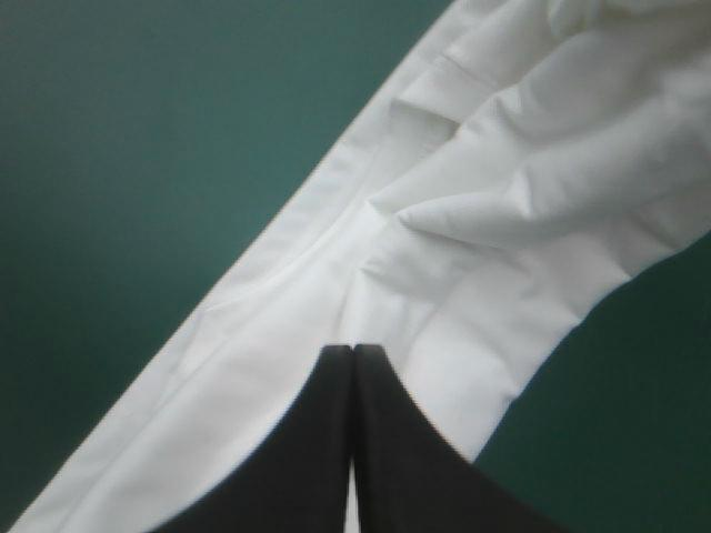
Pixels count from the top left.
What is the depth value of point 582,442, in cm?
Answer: 26.7 cm
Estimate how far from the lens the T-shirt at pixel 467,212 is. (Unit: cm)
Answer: 24.6 cm
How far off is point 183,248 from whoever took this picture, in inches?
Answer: 9.5 in
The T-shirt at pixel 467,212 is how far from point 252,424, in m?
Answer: 0.131 m
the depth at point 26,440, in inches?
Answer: 8.8 in
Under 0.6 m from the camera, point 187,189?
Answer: yes
